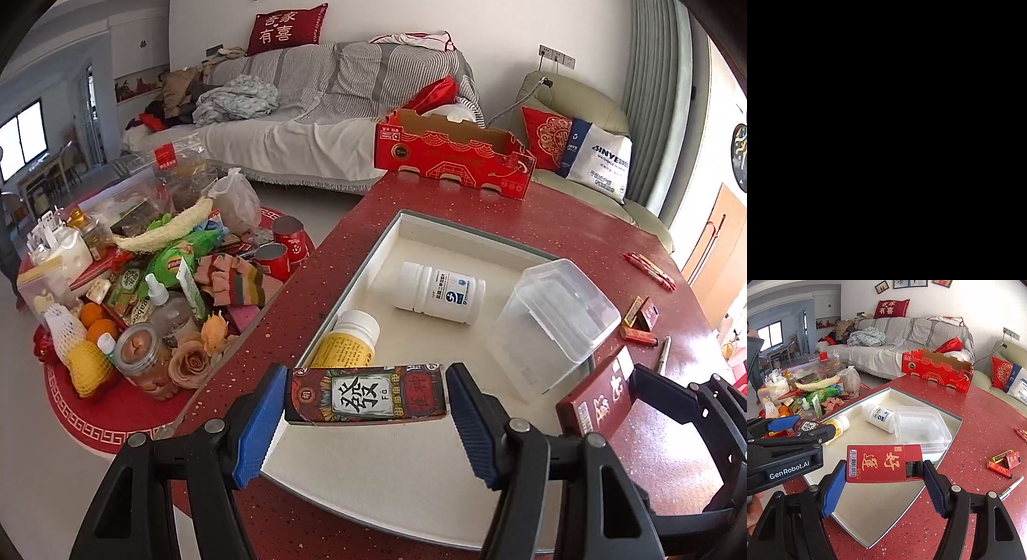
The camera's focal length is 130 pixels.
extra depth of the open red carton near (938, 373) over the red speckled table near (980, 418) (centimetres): 13.4
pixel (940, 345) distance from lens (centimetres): 137.2
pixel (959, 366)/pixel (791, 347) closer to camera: pixel (959, 366)
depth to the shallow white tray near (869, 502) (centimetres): 15.5
